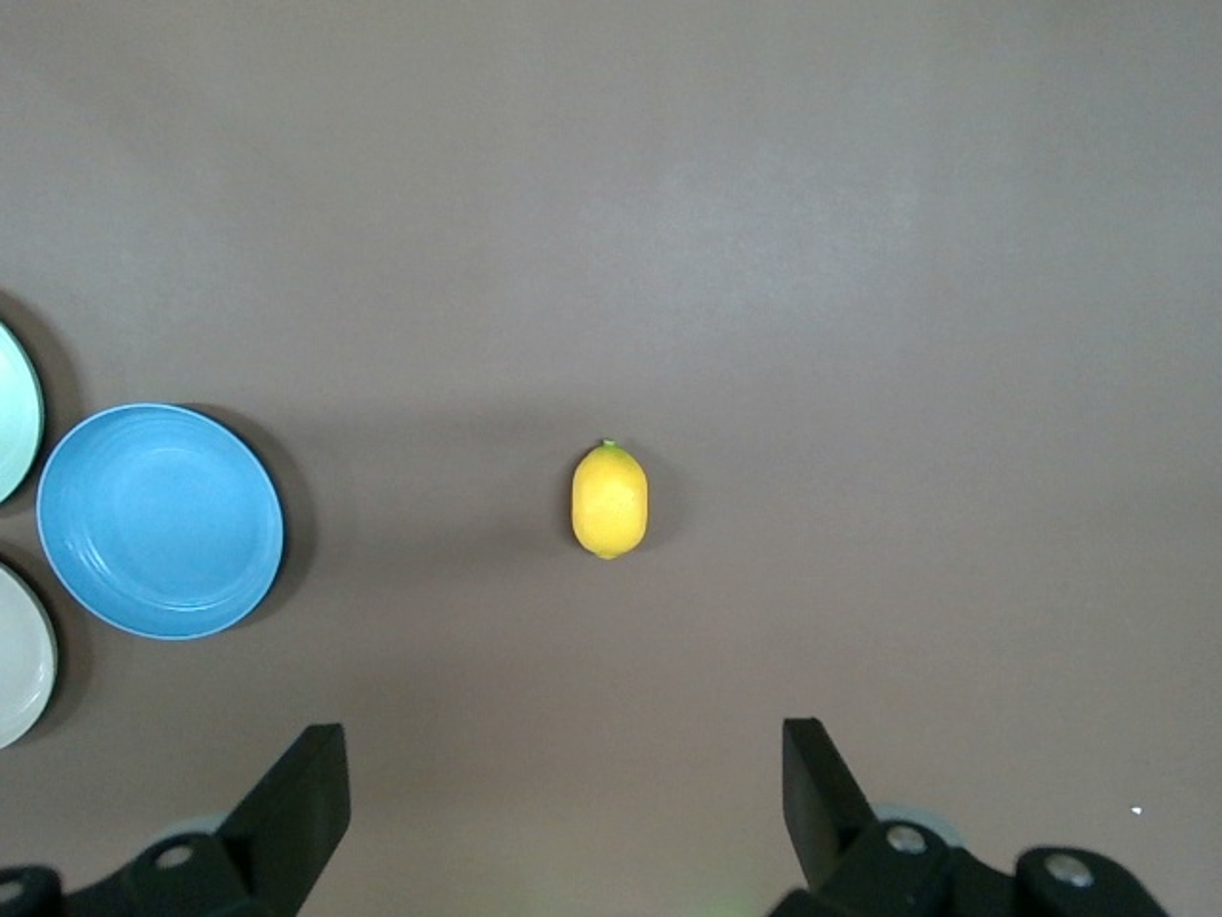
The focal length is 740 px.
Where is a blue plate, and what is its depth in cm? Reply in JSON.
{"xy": [159, 511], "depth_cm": 60.3}
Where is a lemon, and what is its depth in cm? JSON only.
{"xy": [608, 478], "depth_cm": 55.4}
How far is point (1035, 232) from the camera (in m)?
0.572
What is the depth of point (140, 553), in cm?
60.8
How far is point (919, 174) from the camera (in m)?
0.565
